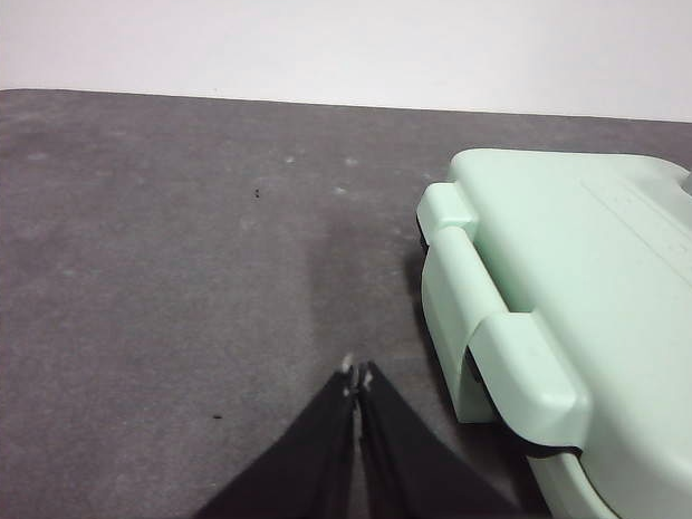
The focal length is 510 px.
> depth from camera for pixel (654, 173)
Approximately 32.3 centimeters
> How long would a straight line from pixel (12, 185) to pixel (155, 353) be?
Approximately 25.3 centimeters
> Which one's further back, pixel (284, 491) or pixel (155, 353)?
Pixel (155, 353)
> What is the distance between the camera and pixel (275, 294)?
Approximately 33.5 centimeters
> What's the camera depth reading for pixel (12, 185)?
Approximately 43.1 centimeters
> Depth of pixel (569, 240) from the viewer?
Approximately 24.3 centimeters
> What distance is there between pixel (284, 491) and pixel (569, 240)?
Approximately 21.2 centimeters
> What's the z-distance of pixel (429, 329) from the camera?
Approximately 31.5 centimeters
